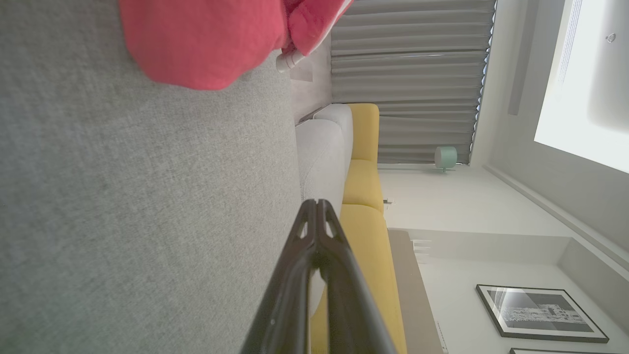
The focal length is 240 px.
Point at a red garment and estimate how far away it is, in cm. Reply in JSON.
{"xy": [199, 41], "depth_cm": 9.2}
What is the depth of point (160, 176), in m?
0.130
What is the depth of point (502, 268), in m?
1.935
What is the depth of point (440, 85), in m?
3.267
